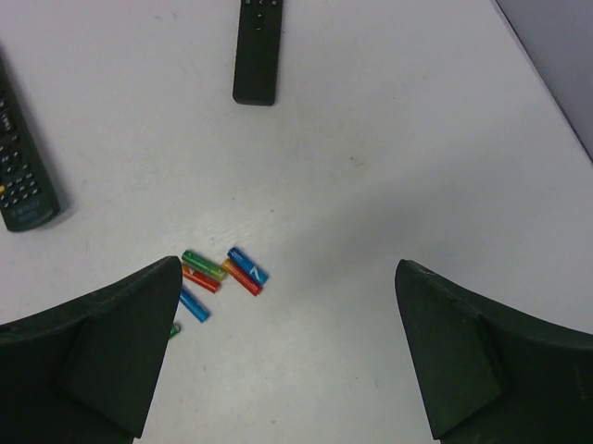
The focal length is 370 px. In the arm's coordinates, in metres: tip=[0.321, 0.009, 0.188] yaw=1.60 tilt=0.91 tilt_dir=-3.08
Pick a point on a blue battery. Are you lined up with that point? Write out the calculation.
Blue battery: pixel (237, 256)
Where the gripper would land, going straight down: (299, 248)
Error right in the picture ≈ -0.055 m
Error up in the picture ≈ -0.007 m
Picture right, in the arm's axes = (cos(yaw), sin(yaw)) = (cos(1.60), sin(1.60)) = (-0.029, 1.000)
Picture up, in the arm's axes = (-sin(yaw), cos(yaw)) = (-1.000, -0.029)
Move = error right × picture right + error up × picture up = -0.055 × (-0.029, 1.000) + (-0.007) × (-1.000, -0.029) = (0.009, -0.055) m
Target = tip + move = (0.321, 0.009) + (0.009, -0.055) = (0.330, -0.046) m
Length of the move = √(0.009² + (-0.055)²) = 0.056 m
Lined up (within 0.02 m)? 0.056 ≥ 0.02, so no
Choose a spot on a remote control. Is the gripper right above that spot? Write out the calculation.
Remote control: pixel (30, 203)
Where the gripper would land, going straight down: (299, 248)
Error right in the picture ≈ -0.237 m
Error up in the picture ≈ 0.040 m
Picture right, in the arm's axes = (cos(yaw), sin(yaw)) = (cos(1.60), sin(1.60)) = (-0.029, 1.000)
Picture up, in the arm's axes = (-sin(yaw), cos(yaw)) = (-1.000, -0.029)
Move = error right × picture right + error up × picture up = -0.237 × (-0.029, 1.000) + 0.040 × (-1.000, -0.029) = (-0.033, -0.238) m
Target = tip + move = (0.321, 0.009) + (-0.033, -0.238) = (0.288, -0.229) m
Length of the move = √((-0.033)² + (-0.238)²) = 0.240 m
Lined up (within 0.02 m)? 0.240 ≥ 0.02, so no
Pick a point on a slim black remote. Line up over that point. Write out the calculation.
Slim black remote: pixel (260, 18)
Where the gripper would land, going straight down: (299, 248)
Error right in the picture ≈ -0.035 m
Error up in the picture ≈ 0.209 m
Picture right, in the arm's axes = (cos(yaw), sin(yaw)) = (cos(1.60), sin(1.60)) = (-0.029, 1.000)
Picture up, in the arm's axes = (-sin(yaw), cos(yaw)) = (-1.000, -0.029)
Move = error right × picture right + error up × picture up = -0.035 × (-0.029, 1.000) + 0.209 × (-1.000, -0.029) = (-0.208, -0.041) m
Target = tip + move = (0.321, 0.009) + (-0.208, -0.041) = (0.113, -0.032) m
Length of the move = √((-0.208)² + (-0.041)²) = 0.212 m
Lined up to begin with (within 0.02 m)? 0.212 ≥ 0.02, so no
